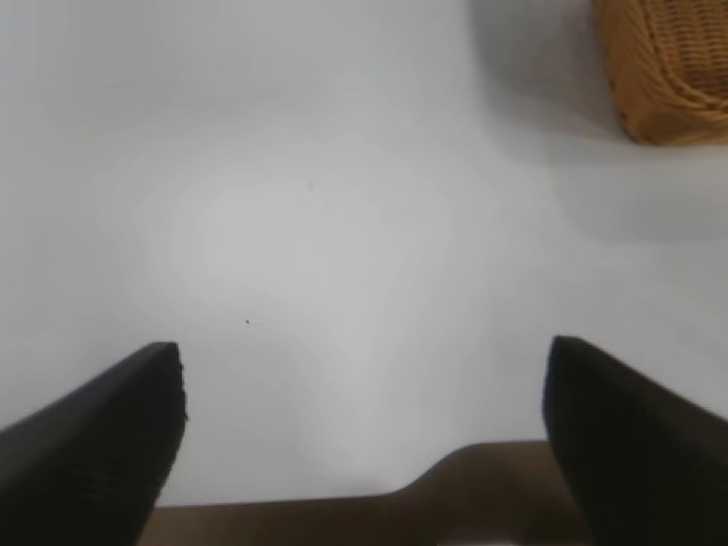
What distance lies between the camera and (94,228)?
0.360m

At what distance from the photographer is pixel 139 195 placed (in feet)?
1.210

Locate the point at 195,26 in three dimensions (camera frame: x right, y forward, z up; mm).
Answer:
(-123, 412, 161)

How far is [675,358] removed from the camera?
35.6 centimetres

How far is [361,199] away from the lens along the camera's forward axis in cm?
37.6

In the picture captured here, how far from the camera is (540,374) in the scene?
13.57 inches

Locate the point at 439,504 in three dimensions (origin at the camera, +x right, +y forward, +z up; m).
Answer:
(0.037, 0.323, -0.135)

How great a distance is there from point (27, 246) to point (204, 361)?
13.0 cm

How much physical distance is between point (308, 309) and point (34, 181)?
190 millimetres

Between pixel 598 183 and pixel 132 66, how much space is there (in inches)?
12.66

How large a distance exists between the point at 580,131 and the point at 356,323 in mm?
204

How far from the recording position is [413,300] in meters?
0.355

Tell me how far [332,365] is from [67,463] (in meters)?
0.263

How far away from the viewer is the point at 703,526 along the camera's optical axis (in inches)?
2.83

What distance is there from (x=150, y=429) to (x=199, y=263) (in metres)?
0.258

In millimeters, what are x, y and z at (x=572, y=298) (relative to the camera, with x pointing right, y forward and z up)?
(124, 362, -25)

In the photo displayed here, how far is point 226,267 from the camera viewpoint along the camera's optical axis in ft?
1.168

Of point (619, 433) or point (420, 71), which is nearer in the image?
point (619, 433)

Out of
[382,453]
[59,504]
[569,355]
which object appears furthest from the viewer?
[382,453]

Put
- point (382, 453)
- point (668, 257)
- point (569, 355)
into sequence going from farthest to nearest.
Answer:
point (668, 257)
point (382, 453)
point (569, 355)

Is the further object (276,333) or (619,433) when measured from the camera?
(276,333)

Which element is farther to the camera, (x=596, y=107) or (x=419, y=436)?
(x=596, y=107)

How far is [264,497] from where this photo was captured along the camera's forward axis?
0.319 meters
